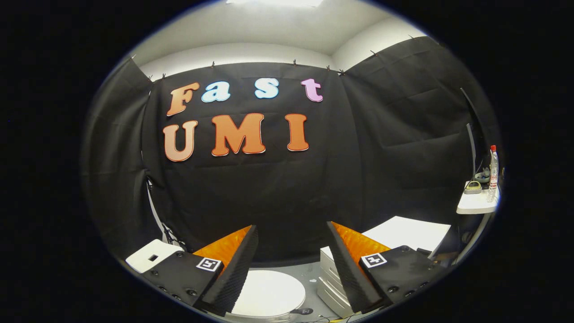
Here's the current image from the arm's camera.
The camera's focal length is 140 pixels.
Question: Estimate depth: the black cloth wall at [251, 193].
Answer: 105.0 centimeters

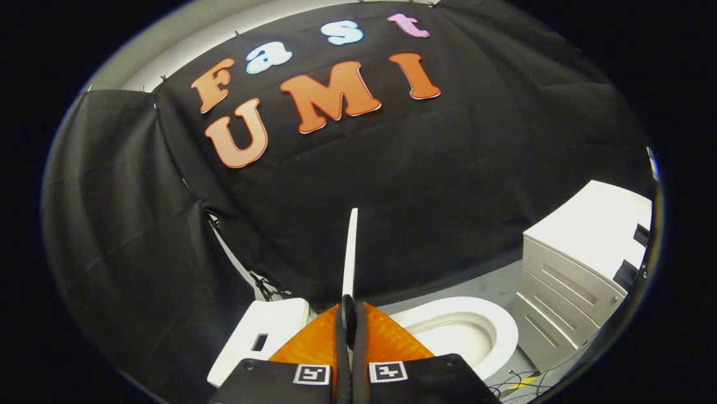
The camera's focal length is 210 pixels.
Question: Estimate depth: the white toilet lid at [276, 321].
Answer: 47.9 centimeters

